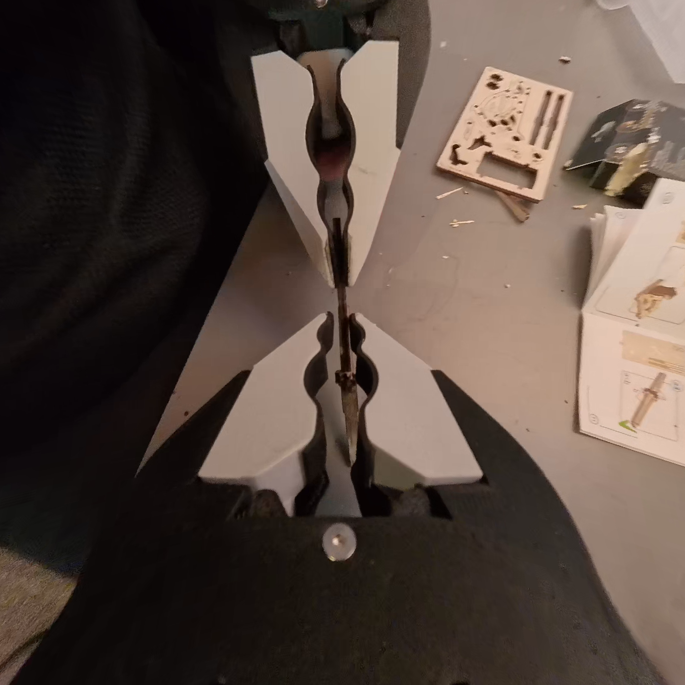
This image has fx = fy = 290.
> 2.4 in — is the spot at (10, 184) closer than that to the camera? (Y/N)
N
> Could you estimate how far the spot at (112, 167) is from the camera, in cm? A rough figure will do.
Roughly 14 cm from the viewpoint.
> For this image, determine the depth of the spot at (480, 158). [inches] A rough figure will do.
The depth is 10 in.
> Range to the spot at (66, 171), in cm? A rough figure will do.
Approximately 12 cm.
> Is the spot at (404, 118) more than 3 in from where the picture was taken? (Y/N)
Y
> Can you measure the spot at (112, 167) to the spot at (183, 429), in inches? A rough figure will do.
It's about 6 in.
